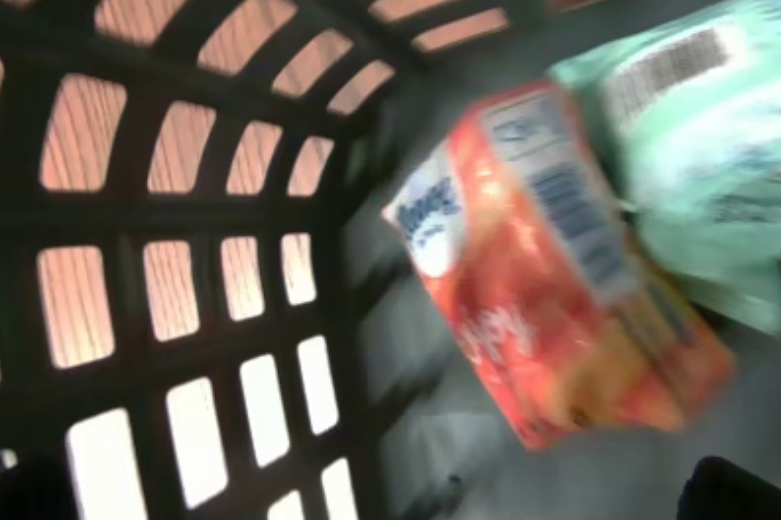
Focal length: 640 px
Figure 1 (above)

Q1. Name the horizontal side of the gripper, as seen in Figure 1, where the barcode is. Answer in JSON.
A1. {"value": "right"}

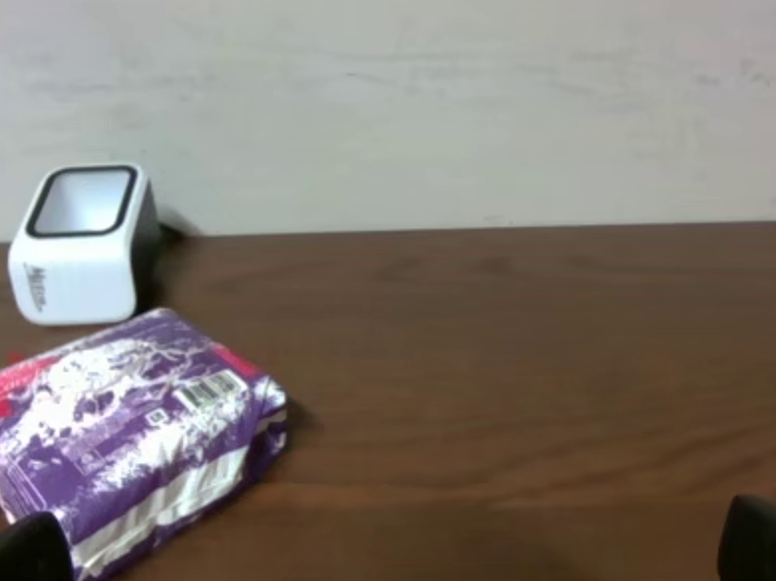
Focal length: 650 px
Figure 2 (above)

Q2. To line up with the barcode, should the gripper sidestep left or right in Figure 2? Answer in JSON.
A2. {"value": "left"}

